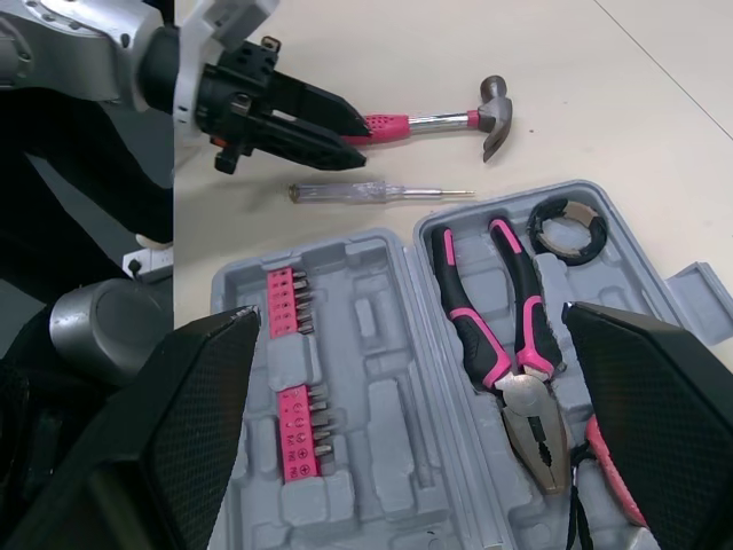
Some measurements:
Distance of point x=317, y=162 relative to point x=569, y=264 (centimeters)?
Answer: 17.1 centimeters
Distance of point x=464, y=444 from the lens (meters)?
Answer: 0.218 meters
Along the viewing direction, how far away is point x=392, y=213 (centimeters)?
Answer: 31.8 centimeters
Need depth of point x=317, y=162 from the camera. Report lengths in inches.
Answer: 11.8 inches
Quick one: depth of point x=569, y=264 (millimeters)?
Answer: 264 millimeters
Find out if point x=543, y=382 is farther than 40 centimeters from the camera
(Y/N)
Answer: N
